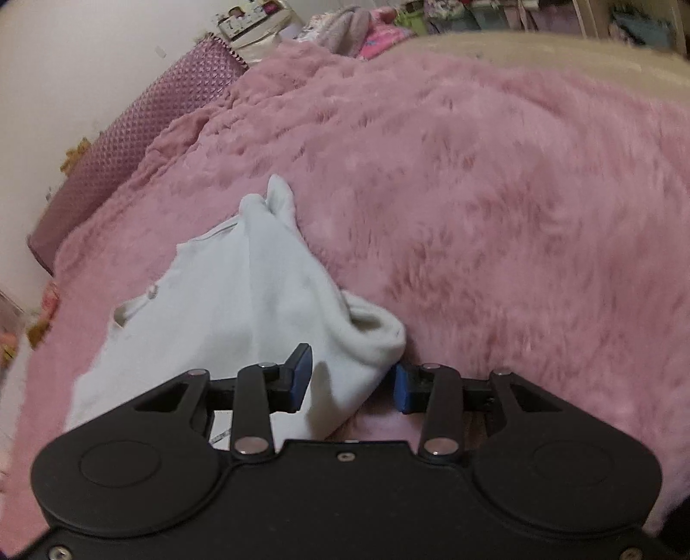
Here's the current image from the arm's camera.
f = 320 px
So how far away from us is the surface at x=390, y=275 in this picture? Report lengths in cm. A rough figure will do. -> Approx. 16 cm
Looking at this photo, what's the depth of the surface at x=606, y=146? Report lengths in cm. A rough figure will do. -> Approx. 12 cm
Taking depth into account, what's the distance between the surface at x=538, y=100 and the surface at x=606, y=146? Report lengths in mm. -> Approx. 95 mm
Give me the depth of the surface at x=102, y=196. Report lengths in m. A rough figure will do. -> Approx. 1.54 m
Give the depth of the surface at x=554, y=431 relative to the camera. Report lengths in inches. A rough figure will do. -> Approx. 2 in
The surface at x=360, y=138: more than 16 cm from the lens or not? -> Yes
